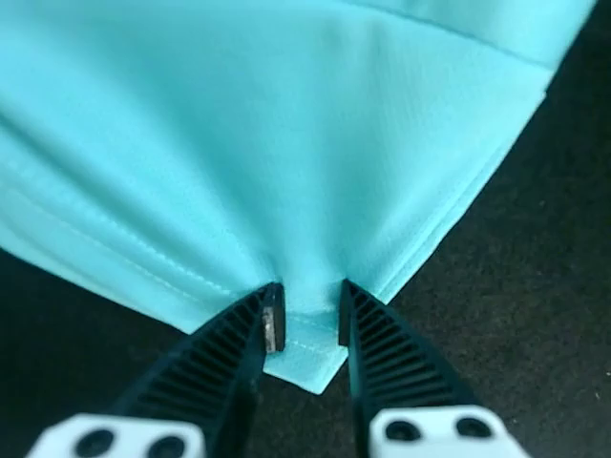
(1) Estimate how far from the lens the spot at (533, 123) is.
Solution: 10.9 cm
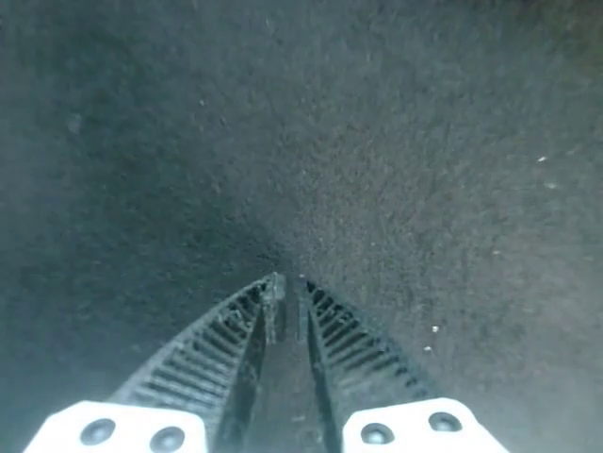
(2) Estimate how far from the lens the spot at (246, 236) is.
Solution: 15.4 cm
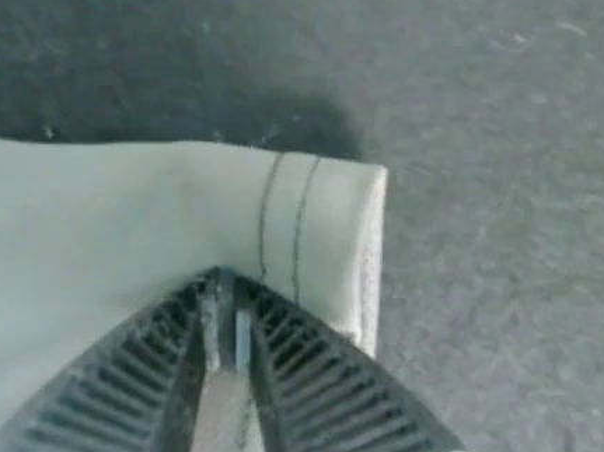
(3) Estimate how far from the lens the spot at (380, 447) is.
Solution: 9.0 cm
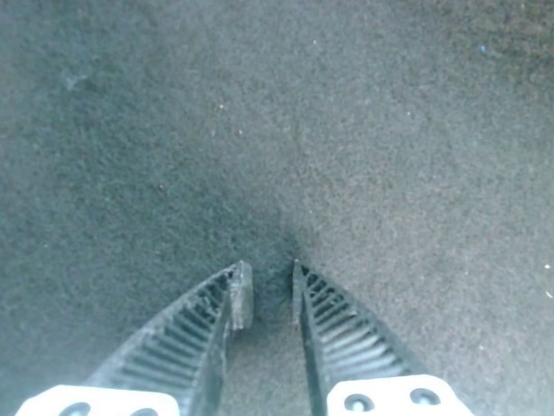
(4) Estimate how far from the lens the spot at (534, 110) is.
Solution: 14.9 cm
